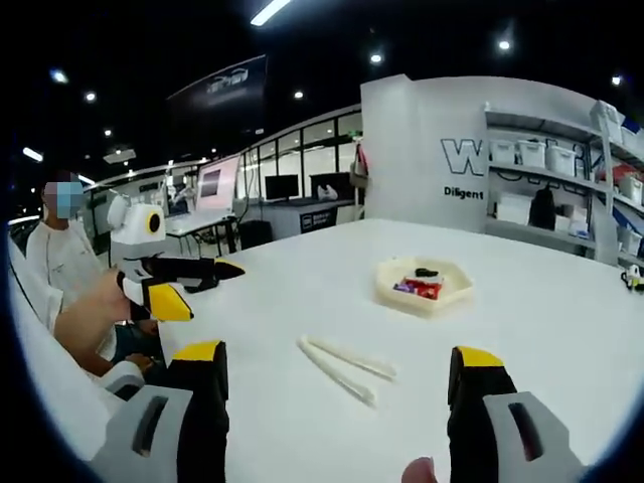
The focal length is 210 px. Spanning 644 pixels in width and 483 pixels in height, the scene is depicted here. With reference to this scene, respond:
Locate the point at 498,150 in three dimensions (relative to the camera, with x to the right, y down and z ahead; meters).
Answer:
(1.574, -0.959, 1.410)

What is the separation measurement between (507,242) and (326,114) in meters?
4.059

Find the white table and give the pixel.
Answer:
(564, 302)

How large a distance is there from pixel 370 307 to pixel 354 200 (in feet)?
8.813

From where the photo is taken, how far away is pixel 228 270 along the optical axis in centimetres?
22.3

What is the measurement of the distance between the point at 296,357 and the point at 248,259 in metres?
0.467

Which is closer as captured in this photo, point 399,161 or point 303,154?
point 399,161

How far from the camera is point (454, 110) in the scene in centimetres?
197.7

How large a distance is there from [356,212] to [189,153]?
7.983 feet

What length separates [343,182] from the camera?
305.6 cm

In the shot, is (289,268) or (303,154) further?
(303,154)

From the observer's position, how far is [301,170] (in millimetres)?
4427

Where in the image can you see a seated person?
(60, 262)

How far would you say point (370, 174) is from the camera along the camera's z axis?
9.130 feet

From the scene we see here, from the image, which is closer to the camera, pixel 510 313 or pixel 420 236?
pixel 510 313

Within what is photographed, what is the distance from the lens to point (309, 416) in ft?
0.554

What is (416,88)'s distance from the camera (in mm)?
2174

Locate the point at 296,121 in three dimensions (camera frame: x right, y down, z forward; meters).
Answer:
(-0.796, -2.775, 3.913)

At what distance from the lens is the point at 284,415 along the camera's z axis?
168 mm

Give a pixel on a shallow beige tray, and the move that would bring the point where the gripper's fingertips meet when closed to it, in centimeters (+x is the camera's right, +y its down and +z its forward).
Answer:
(400, 298), offset (10.8, 2.9, 23.1)
